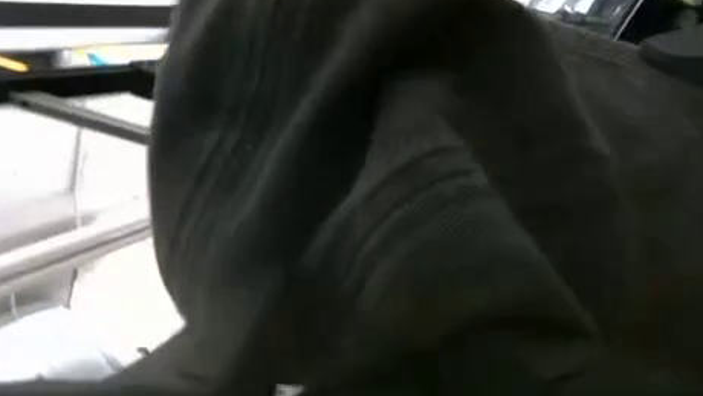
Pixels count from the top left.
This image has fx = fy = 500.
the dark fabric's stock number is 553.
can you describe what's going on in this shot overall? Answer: a big piece of dark, creased fabric fills most of the view, up close and a bit blurry. on the left there's a very bright whitish area with some dark and grey bars across it. a few small bits of other stuff show along the top edge.
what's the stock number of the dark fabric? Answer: the dark fabric's stock number is 553.
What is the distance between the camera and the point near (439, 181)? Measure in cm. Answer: 9.2 centimeters.
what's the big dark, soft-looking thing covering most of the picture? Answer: dark fabric, maybe clothing
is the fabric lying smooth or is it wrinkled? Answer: wrinkled, with folds
